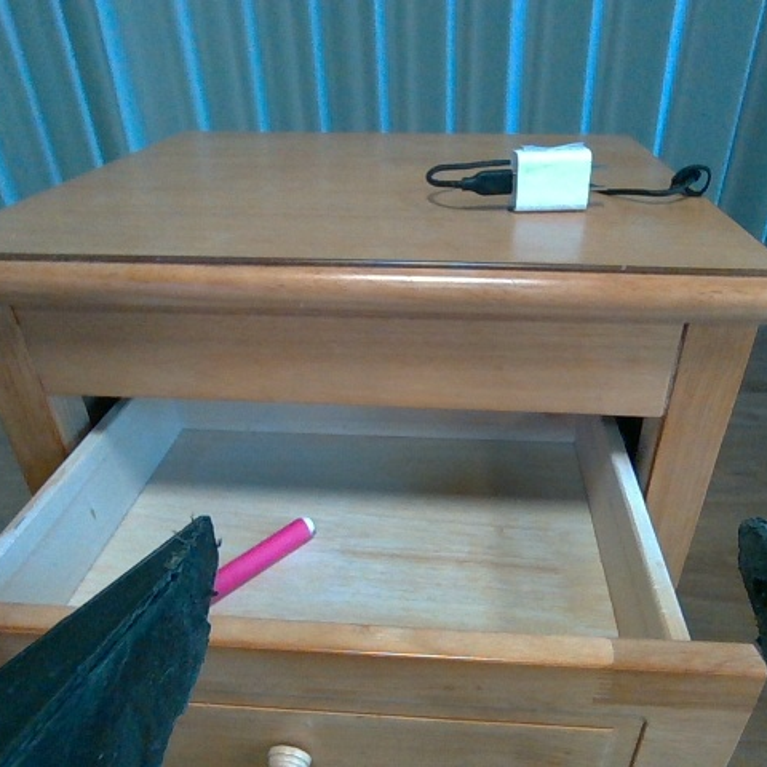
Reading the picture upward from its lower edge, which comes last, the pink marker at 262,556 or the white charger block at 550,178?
the white charger block

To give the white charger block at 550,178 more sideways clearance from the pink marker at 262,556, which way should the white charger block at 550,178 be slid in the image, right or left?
right

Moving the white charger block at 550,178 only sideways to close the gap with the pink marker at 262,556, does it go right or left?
left

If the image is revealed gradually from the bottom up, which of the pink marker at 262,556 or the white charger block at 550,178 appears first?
the pink marker

